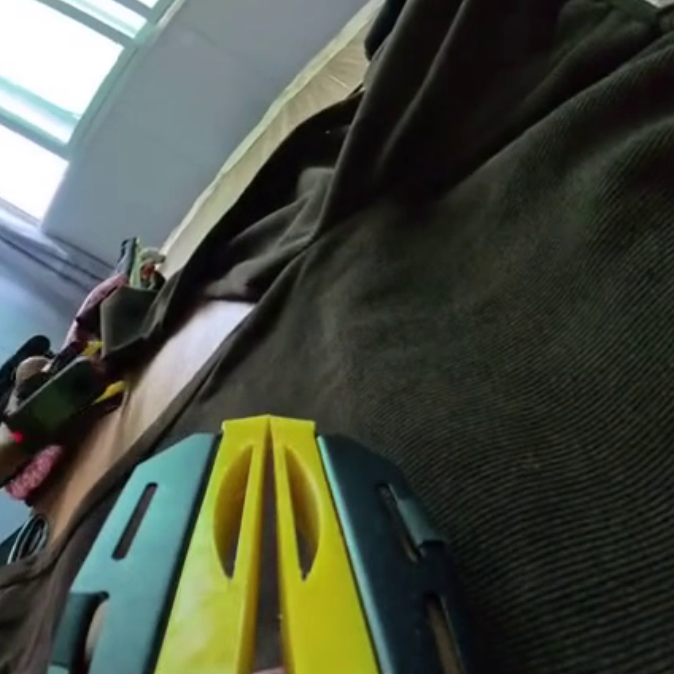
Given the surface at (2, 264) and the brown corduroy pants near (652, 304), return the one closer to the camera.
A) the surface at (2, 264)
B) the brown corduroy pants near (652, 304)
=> B
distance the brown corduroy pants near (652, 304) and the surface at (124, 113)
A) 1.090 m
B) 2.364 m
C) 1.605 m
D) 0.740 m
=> B
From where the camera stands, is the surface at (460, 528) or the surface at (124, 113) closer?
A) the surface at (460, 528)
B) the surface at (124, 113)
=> A
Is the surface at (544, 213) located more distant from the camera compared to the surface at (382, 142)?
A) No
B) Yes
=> A
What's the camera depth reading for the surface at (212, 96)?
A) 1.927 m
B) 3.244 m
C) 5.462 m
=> A
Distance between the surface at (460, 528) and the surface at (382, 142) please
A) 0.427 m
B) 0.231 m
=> B
